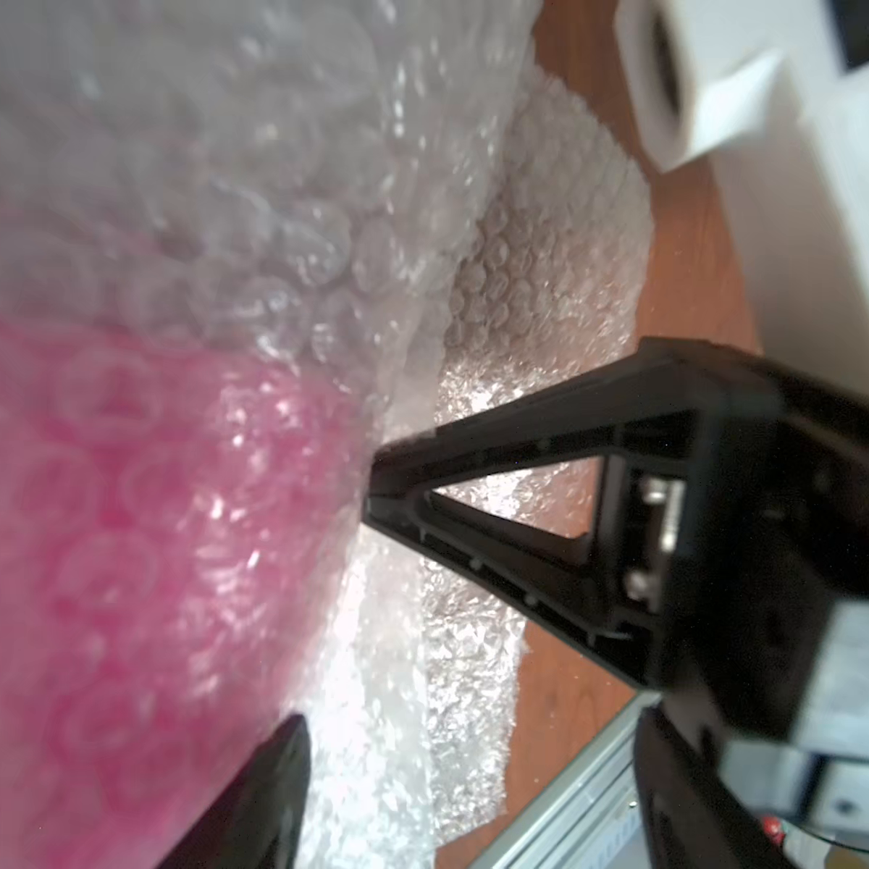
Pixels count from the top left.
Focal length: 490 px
[request] Along the approach direction, how far is the bubble wrap seen at [552, 276] past the fingertips?
[reply] about 14cm
[request] Are the gripper and the bubble wrap seen at [552, 276] aligned to within 3cm? Yes or no?
[reply] no
